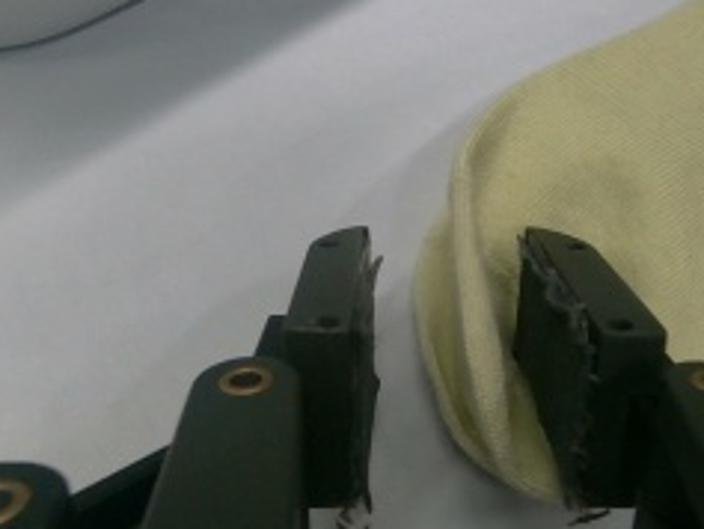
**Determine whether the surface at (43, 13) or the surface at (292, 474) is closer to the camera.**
I'd say the surface at (292, 474).

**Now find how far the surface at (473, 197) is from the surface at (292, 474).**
roughly 63 millimetres

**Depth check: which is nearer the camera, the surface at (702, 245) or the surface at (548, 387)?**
The surface at (548, 387), by the look of it.

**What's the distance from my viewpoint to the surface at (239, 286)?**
It's about 119 millimetres away.

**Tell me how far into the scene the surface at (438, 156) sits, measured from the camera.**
It's about 133 millimetres away.

